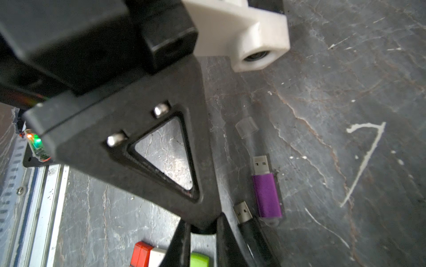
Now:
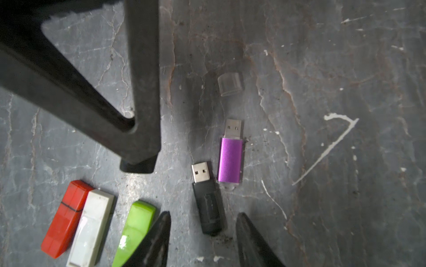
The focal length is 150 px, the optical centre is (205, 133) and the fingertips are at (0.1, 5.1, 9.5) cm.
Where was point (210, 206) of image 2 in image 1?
[260, 246]
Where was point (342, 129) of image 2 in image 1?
[372, 136]
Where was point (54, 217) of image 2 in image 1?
out of view
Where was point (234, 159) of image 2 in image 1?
[270, 192]
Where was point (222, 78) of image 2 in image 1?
[239, 124]
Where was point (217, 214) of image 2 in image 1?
[270, 254]
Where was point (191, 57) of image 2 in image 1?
[210, 115]
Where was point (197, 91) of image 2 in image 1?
[221, 140]
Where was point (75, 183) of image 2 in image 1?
[139, 245]
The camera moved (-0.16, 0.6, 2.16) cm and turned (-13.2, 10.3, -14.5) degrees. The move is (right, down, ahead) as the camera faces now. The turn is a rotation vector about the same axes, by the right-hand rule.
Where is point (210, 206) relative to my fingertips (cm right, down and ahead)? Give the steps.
Same point in image 1: (260, 246)
Lens distortion: small
Without the rotation = (260, 246) rotated by (13.2, -10.3, 14.5) degrees = (205, 202)
Shift in x = 205 - 210 = -5 px, too small to triangulate
Depth by eye ~ 11.5 cm
Right of the camera ~ 0.4 cm
Down from the camera ~ 5.2 cm
From the fingertips = (right, down, depth) - fingertips = (0.4, 5.2, 11.5) - (0.1, 5.1, 9.5) = (0.3, 0.1, 2.0) cm
Would closing now pinch that exact spot? no
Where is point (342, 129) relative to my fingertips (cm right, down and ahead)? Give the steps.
Same point in image 1: (372, 136)
Lens distortion: small
Without the rotation = (372, 136) rotated by (13.2, -10.3, 14.5) degrees = (320, 136)
Shift in x = 320 - 342 = -22 px
Pixels from centre = 320 - 205 = 115 px
Depth = (focal length * move right - pixels from centre * move ahead) / shift = (150 * (-0.16) - 115 * 2.16) / (-22) = (-24 - 248.4) / (-22) = -272.4 / (-22) = 12.4 cm
Right of the camera ~ 11.5 cm
Down from the camera ~ -0.4 cm
From the fingertips = (right, down, depth) - fingertips = (11.5, -0.4, 12.4) - (0.1, 5.1, 9.5) = (11.4, -5.5, 2.9) cm
Would closing now pinch that exact spot? no
